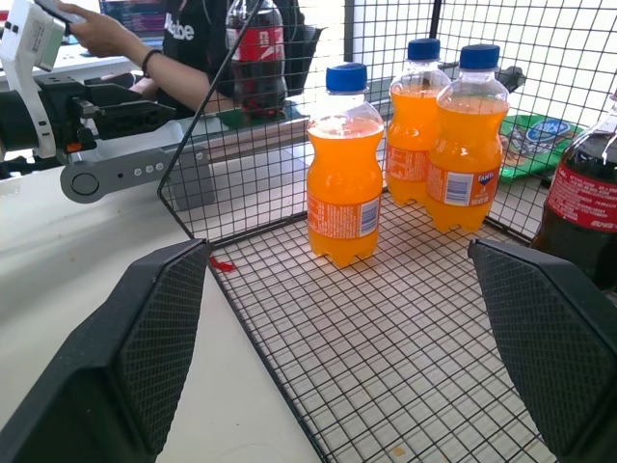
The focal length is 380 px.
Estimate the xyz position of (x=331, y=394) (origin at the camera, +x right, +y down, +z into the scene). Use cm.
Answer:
(1.7, 10.0, 23.2)

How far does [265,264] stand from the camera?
0.34 metres

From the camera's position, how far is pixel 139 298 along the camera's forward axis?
65mm

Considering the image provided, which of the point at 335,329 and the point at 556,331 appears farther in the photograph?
the point at 335,329

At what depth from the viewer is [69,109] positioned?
328 mm

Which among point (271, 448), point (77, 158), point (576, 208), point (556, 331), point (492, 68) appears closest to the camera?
point (556, 331)

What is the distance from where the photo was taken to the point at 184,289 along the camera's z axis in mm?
80

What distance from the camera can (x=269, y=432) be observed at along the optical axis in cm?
21.4

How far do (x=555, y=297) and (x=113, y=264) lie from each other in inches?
14.34

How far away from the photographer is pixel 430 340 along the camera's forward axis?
0.26m

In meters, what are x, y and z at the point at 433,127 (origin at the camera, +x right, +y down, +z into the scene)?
(0.122, -0.096, 0.359)

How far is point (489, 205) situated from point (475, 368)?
163 mm

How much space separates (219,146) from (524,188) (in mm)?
344

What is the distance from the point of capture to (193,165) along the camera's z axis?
1.357 feet

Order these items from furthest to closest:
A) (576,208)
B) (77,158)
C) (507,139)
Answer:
(507,139), (77,158), (576,208)

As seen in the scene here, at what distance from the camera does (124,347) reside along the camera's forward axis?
57 millimetres

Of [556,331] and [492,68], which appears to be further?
[492,68]

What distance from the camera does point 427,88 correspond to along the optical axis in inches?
13.74

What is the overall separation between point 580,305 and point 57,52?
1.252 feet

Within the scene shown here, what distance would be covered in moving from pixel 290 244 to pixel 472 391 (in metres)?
0.20

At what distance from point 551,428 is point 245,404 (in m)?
0.19

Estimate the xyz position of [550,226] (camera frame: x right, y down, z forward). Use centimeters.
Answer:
(17.5, -0.3, 26.8)
